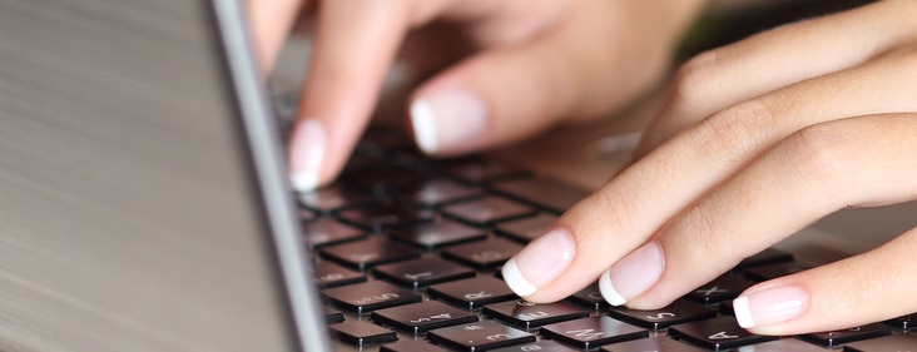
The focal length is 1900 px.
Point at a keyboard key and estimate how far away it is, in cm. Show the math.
Location: (422, 317)
Opposite edges: (372, 317), (476, 316)
Span in the image = √((476 - 372)² + (317 - 316)²) = 104 px
True span ≈ 1.7 cm
Depth = focal length × true span / span in the image = 1900 × 1.7 / 104 = 31.1 cm
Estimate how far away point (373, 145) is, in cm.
44.9
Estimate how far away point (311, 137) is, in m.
0.414
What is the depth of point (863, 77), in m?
0.338
